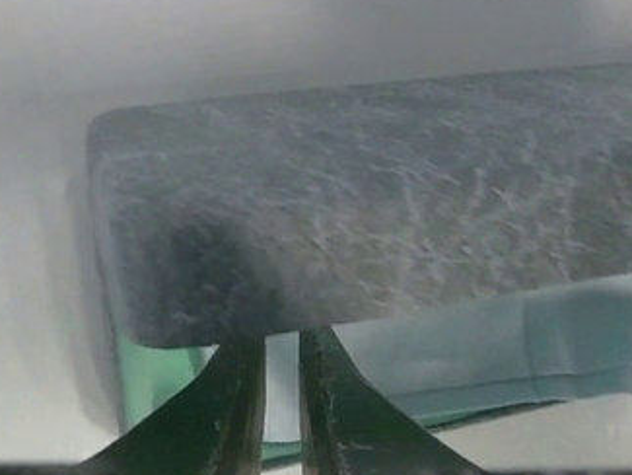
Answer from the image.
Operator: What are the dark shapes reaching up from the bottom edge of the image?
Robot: The gripper's fingers
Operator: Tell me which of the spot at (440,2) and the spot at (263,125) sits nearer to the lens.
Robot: the spot at (263,125)
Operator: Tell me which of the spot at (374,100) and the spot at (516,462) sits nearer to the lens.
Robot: the spot at (374,100)
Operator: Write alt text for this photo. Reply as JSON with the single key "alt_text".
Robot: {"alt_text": "Close-up from a gripper camera of a grey, fuzzy-textured rectangular object above a green and pale blue item on a light surface, with dark gripper fingers at the bottom."}
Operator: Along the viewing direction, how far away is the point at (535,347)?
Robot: roughly 19.8 cm
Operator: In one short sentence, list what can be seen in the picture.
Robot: A grey fuzzy rectangular object, a green and pale blue item beneath it, dark gripper fingers and a light surface.
